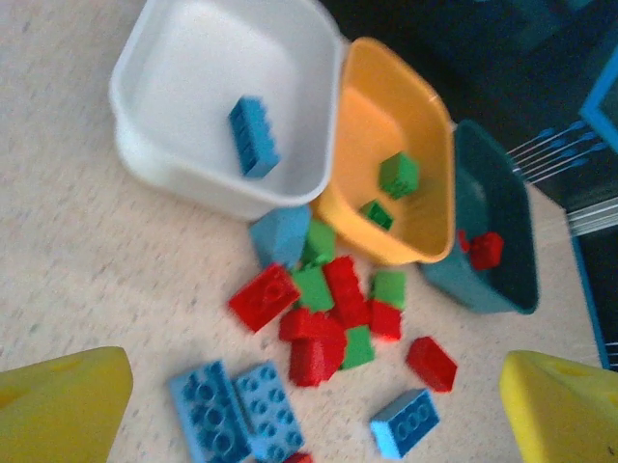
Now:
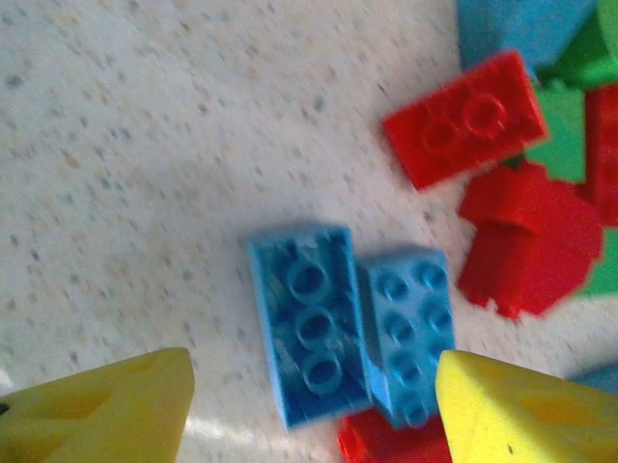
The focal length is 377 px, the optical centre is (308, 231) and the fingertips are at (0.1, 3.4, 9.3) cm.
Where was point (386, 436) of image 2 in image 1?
out of view
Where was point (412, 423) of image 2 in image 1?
[278, 461]
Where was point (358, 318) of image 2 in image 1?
[236, 408]
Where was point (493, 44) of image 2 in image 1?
[270, 258]
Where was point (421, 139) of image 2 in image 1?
[248, 307]
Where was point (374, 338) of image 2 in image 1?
[247, 417]
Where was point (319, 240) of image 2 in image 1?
[207, 371]
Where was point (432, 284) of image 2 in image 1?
[270, 378]
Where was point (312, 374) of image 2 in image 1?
[219, 447]
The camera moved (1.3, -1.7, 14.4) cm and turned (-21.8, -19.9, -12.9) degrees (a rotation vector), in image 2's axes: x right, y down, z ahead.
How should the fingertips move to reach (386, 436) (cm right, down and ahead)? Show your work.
Same point in image 1: out of view, so can't triangulate
Estimated depth ≈ 13.8 cm
Right of the camera = (x - centre x) * depth / focal length = (386 - 308) * 13.8 / 377 = 2.9 cm
Down from the camera = (y - centre y) * depth / focal length = (436 - 231) * 13.8 / 377 = 7.5 cm
Offset = (right, down, depth) - fingertips = (2.9, 7.5, 13.8) - (0.1, 3.4, 9.3) = (2.8, 4.1, 4.5) cm
Between the fingers? no
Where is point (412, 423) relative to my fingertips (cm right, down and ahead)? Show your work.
Same point in image 1: (278, 461)
Lens distortion: small
Without the rotation = (278, 461) rotated by (21.8, 19.9, 12.9) degrees = (377, 300)
Parallax in y = 300 - 423 = -123 px
Pixels from centre = 300 - 231 = 69 px
Depth = (focal length * move down - pixels from centre * move ahead) / parallax = (377 * (-1.7) - 69 * 14.4) / (-123) = (-640.9 - 993.6) / (-123) = -1634.5 / (-123) = 13.3 cm
Right of the camera = (x - centre x) * depth / focal length = (412 - 308) * 13.3 / 377 = 3.7 cm
Down from the camera = (y - centre y) * depth / focal length = (423 - 231) * 13.3 / 377 = 6.8 cm
Offset = (right, down, depth) - fingertips = (3.7, 6.8, 13.3) - (0.1, 3.4, 9.3) = (3.6, 3.4, 4.0) cm
Between the fingers? no
